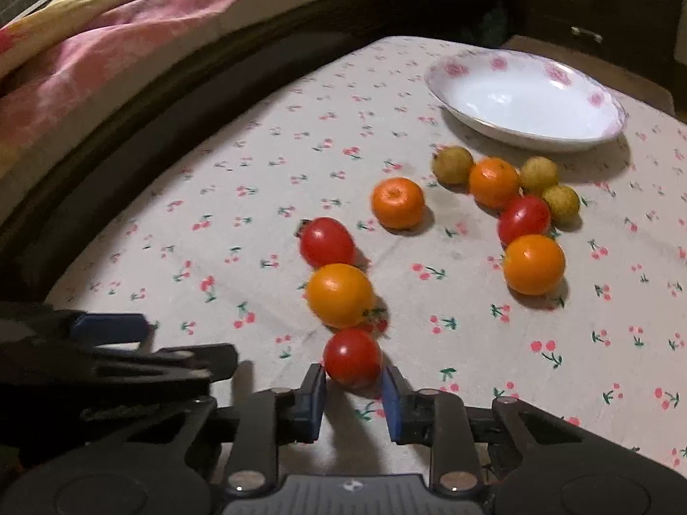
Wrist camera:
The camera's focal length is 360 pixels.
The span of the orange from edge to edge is 3.6 cm.
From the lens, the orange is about 17.6 cm away.
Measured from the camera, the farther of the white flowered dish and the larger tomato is the white flowered dish.
